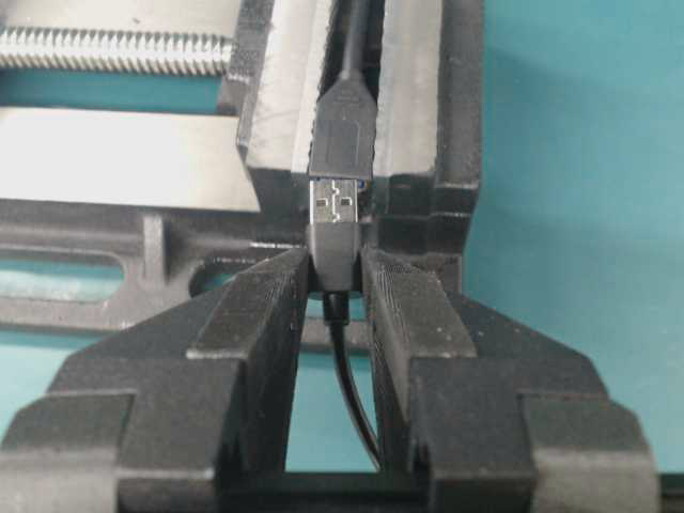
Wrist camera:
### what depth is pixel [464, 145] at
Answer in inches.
Approx. 8.2 inches

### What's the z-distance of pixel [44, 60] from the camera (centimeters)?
Approx. 26.7 centimeters

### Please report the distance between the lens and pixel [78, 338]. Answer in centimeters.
Approx. 25.0 centimeters

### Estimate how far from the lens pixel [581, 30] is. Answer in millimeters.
Approx. 304 millimeters

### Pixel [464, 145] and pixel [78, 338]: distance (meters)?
Approx. 0.151 meters

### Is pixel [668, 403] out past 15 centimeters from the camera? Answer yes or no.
Yes

